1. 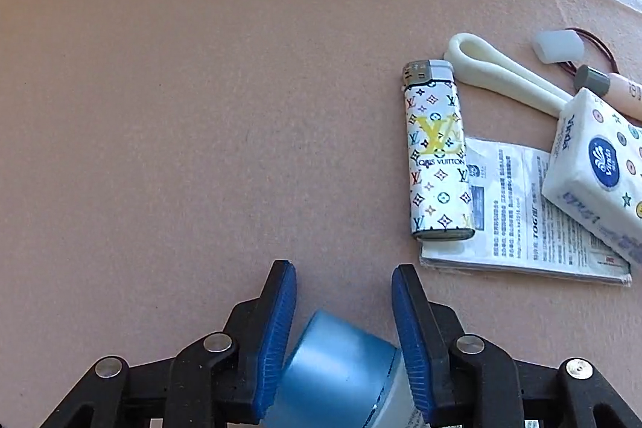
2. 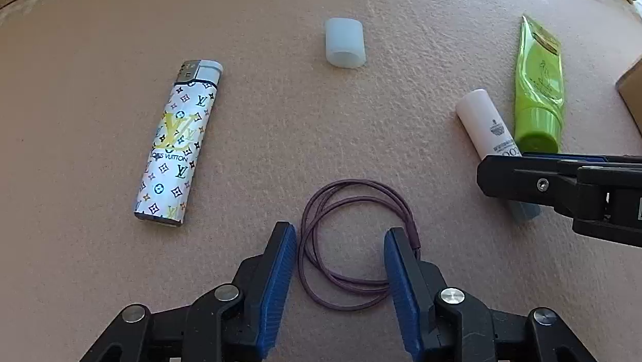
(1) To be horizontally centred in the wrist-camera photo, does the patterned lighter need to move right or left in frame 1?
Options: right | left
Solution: left
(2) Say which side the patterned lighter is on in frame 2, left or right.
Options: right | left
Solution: left
